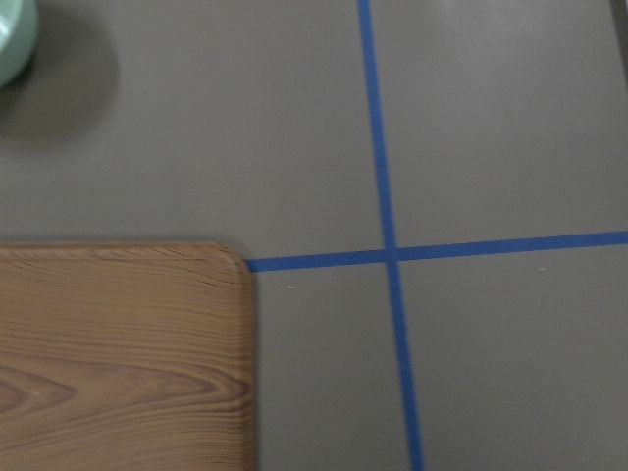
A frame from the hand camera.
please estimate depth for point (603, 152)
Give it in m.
0.358 meters
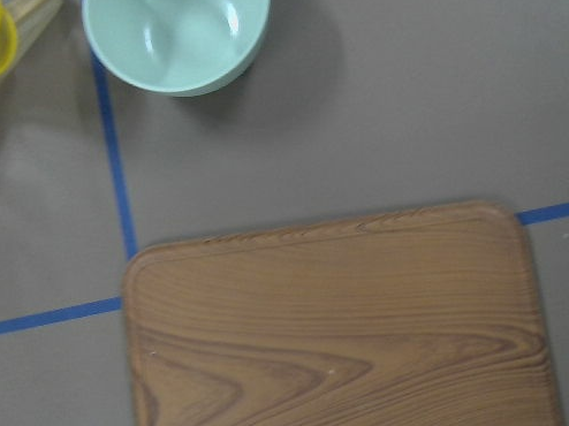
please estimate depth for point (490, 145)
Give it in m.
0.396 meters
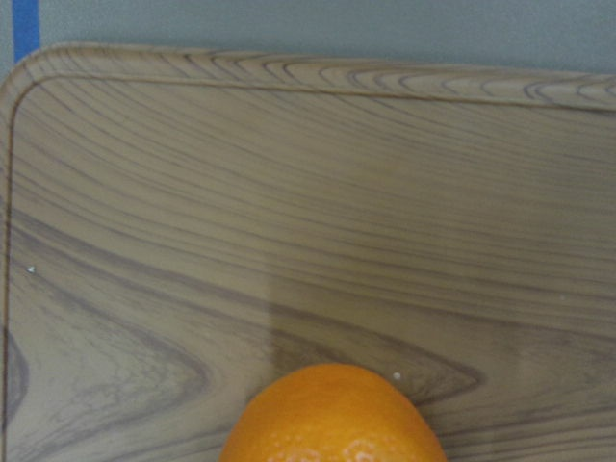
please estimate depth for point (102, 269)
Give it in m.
0.161 meters
